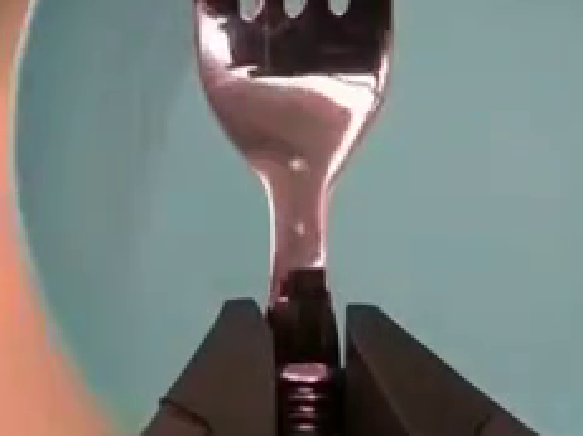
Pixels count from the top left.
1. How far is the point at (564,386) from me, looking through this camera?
23.5 centimetres
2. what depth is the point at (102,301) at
23.4 centimetres
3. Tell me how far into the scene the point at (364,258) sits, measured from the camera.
24.1 centimetres
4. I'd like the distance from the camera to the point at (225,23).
11.7 centimetres
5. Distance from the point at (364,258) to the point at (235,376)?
16.0 centimetres
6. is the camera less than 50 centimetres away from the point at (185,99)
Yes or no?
Yes
